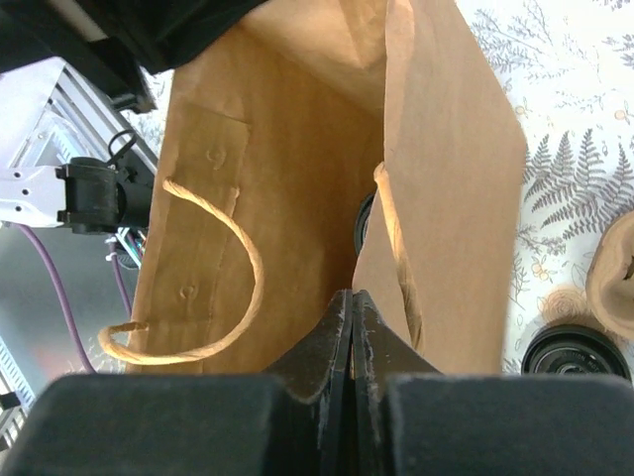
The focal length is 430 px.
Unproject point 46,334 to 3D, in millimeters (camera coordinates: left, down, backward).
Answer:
(458, 165, -764)

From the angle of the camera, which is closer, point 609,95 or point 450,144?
point 450,144

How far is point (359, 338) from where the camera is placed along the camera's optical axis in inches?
3.78

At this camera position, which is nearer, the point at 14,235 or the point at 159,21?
the point at 159,21

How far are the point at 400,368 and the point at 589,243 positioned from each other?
38.9 centimetres

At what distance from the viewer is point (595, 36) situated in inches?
15.02

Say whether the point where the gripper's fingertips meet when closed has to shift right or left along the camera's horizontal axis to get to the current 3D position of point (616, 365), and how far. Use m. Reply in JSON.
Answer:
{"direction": "right", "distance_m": 0.240}

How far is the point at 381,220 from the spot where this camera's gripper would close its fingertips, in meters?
0.03

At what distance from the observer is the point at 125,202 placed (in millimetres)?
571

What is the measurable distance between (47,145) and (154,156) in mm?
250

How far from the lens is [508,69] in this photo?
41.8 cm

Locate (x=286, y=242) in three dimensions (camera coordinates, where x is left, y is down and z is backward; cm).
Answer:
(2.0, 0.3, -30.0)

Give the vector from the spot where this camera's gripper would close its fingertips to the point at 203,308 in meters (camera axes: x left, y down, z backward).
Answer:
(0.076, 0.020, -0.099)

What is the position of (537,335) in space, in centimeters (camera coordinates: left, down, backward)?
(-21.7, 9.6, -40.2)

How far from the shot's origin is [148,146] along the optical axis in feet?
2.14

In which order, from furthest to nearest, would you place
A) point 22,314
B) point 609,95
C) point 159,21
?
1. point 22,314
2. point 609,95
3. point 159,21

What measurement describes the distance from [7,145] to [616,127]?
2.954 feet

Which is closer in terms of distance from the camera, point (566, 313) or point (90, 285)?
point (566, 313)

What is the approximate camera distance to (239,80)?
0.24m

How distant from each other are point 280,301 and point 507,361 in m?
0.26

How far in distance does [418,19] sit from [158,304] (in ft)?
0.58

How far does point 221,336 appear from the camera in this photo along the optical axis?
10.21 inches

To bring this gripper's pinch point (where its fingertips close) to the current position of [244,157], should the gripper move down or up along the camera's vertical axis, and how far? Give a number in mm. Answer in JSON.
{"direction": "up", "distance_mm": 67}

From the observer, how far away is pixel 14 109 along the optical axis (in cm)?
74.2

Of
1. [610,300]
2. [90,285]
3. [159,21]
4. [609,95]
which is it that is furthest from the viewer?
[90,285]

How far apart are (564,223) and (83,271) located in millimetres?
692

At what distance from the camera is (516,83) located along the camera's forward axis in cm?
41.5
